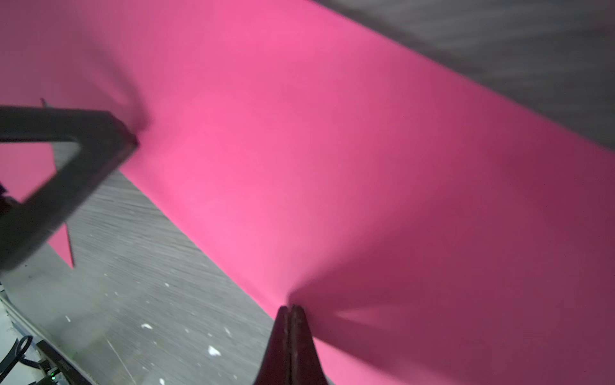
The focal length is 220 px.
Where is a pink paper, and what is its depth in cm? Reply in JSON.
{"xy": [379, 195], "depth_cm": 6.4}
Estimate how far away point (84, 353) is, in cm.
28.6
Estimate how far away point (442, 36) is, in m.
0.050
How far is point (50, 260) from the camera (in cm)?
23.1
